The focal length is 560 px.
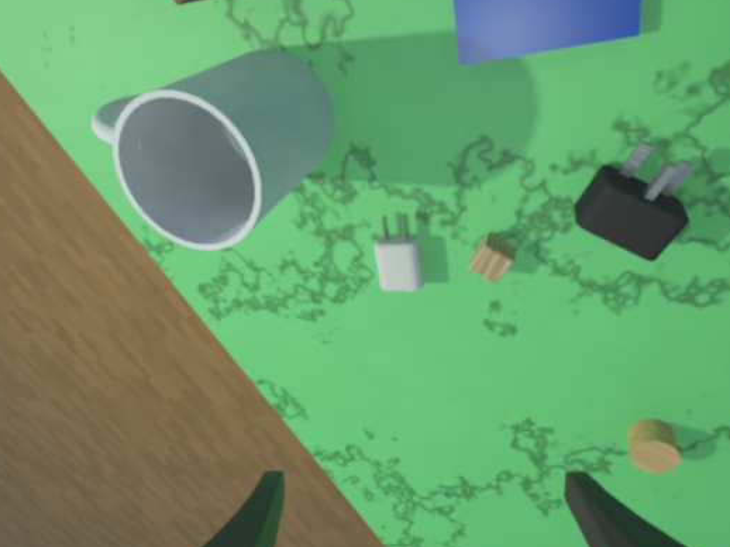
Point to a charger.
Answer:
[399,260]

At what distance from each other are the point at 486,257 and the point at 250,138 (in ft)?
0.511

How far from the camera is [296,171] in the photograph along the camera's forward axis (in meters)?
0.290

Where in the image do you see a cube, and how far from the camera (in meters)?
(492, 258), 0.327 meters

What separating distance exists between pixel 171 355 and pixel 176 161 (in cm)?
154.6

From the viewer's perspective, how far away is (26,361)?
198.0 cm

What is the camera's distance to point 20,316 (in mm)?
1854

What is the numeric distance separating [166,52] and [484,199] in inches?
8.36

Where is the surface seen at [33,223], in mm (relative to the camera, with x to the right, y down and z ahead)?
(-977, -147, 1609)

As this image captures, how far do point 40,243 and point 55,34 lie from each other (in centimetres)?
150.4

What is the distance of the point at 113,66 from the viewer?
14.05 inches

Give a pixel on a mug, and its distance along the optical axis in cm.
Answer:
[205,160], 32.9 cm

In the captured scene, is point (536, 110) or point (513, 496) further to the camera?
point (513, 496)

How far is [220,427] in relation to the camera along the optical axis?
1844 mm

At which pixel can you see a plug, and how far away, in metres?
[634, 206], 0.278 metres

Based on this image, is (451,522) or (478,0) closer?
(478,0)

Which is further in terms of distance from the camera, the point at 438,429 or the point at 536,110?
the point at 438,429

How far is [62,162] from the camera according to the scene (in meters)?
1.463

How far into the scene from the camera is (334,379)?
1.445ft

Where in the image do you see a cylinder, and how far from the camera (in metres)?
(653, 446), 0.359 metres

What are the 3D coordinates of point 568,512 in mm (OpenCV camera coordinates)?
(162, 190, 440)

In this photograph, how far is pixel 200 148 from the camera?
0.328 m
